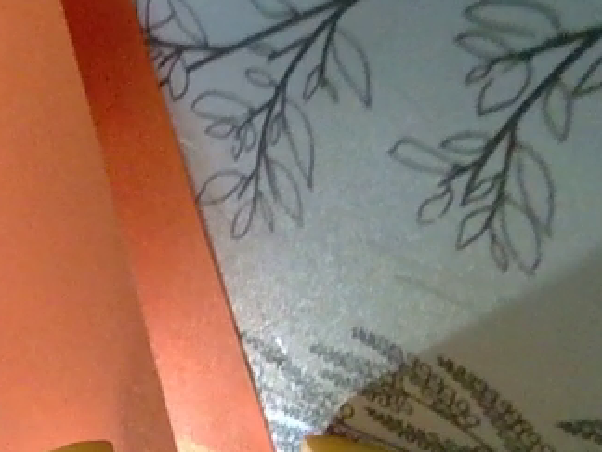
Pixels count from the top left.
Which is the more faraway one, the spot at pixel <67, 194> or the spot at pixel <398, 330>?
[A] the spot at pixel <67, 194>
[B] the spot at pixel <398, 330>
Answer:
[A]
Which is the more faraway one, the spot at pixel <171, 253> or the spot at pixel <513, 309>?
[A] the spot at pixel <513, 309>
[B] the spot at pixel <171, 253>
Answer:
[B]
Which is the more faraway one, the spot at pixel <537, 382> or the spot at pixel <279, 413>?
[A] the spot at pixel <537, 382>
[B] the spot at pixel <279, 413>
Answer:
[B]
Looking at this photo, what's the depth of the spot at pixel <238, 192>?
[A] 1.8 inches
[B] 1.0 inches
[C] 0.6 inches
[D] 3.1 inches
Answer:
[D]
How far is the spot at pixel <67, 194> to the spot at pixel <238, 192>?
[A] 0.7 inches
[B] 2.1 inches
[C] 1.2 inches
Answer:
[C]
